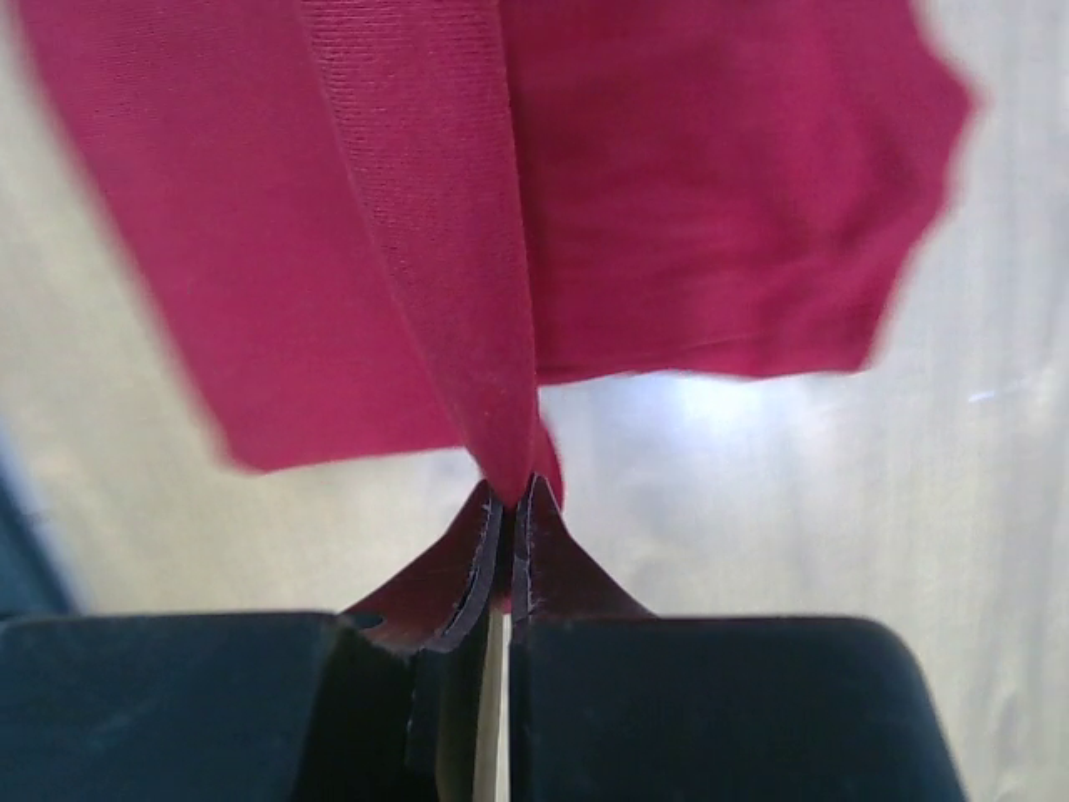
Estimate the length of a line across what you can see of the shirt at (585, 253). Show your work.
Physical size: about 24.9 cm
Edges: (131, 253), (911, 253)
Size in the image = 911 - 131 = 780 px
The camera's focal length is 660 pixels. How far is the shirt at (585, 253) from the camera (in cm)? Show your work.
Depth = focal length * physical size / size in the image = 660 * 24.9 / 780 = 21.1 cm
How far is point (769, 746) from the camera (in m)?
0.03
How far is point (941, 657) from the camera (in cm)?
27.6
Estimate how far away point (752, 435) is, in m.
0.24
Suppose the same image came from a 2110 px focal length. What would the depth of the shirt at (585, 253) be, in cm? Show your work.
Depth = focal length * physical size / size in the image = 2110 * 24.9 / 780 = 67.4 cm
